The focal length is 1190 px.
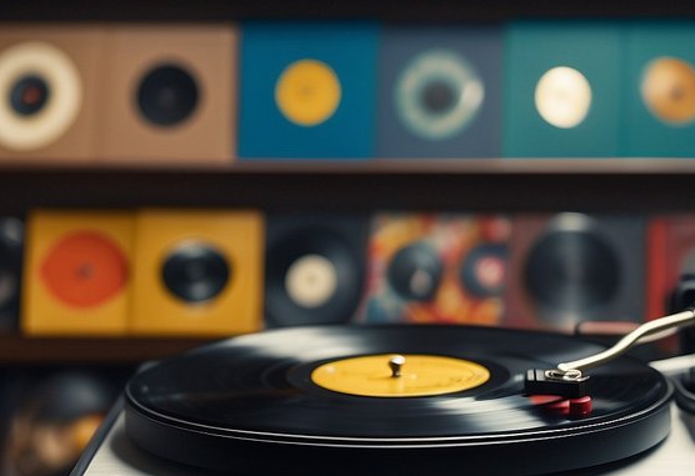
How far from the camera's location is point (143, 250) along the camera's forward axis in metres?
2.88

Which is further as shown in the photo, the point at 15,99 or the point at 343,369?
the point at 15,99

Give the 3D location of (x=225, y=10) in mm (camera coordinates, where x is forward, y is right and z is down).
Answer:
(2984, -296, -560)

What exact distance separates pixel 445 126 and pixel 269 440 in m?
1.93

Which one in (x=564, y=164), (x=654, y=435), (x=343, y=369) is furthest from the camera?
(x=564, y=164)

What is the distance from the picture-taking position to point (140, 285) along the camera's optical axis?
2.87m

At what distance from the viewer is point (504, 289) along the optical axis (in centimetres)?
276

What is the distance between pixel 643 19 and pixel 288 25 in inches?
33.1

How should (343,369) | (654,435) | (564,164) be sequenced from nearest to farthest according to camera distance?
(654,435), (343,369), (564,164)

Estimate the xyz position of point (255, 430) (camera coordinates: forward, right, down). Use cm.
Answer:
(92, -7, 15)

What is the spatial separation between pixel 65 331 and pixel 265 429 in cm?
206

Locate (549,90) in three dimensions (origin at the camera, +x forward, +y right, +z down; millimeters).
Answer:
(2735, 469, -343)

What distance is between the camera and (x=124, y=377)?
2.92m

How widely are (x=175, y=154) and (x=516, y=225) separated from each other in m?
0.81

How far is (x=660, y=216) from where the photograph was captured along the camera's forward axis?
108 inches

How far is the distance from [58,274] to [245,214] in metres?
0.46

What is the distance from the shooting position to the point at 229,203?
2.99 m

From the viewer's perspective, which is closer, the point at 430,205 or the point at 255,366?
the point at 255,366

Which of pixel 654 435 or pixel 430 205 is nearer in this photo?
pixel 654 435

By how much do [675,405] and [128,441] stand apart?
1.67 ft

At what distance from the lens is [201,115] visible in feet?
9.32

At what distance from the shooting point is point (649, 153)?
2.69 meters

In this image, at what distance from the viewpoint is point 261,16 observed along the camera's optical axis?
9.74 feet
